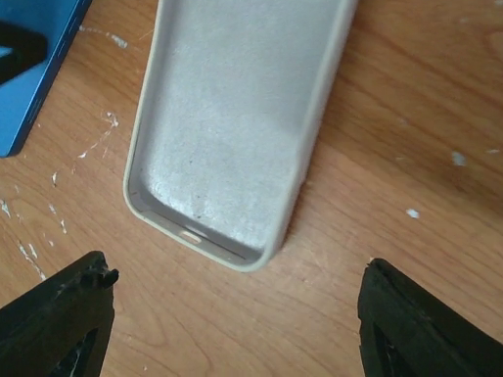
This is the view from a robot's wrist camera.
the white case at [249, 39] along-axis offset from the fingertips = 8.0 cm
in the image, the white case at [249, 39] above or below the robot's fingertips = above
